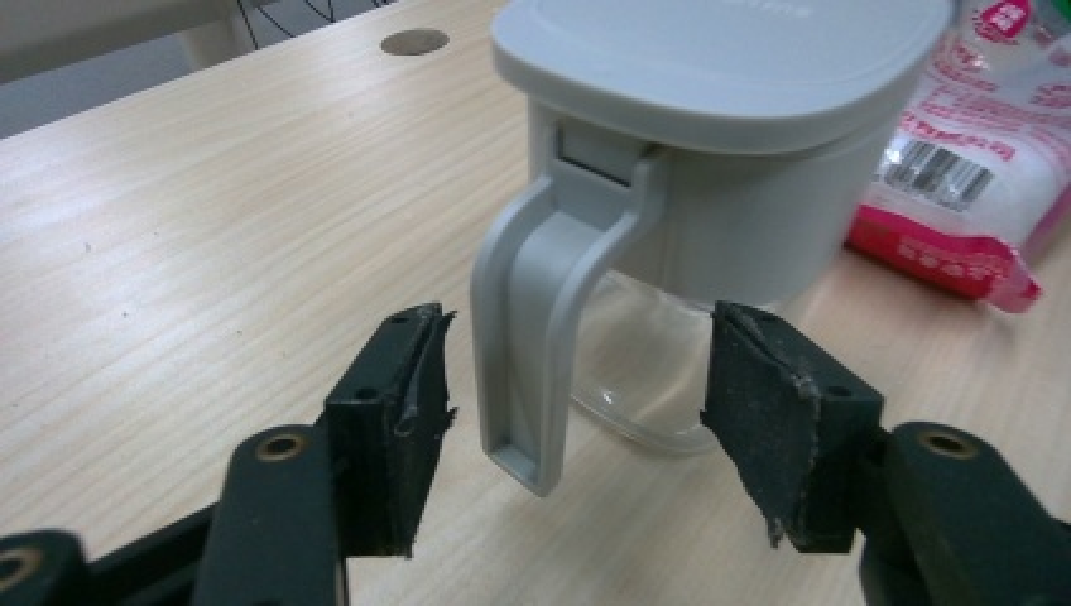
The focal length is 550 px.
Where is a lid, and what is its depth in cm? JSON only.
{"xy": [741, 77], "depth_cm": 8.6}
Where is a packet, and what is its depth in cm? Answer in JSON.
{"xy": [966, 208], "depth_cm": 18.2}
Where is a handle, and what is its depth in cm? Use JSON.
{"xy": [582, 213], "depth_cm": 10.1}
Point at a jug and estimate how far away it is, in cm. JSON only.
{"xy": [716, 107], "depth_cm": 8.0}
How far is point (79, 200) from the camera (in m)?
0.270
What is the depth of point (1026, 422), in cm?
17.0
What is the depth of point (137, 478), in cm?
16.5
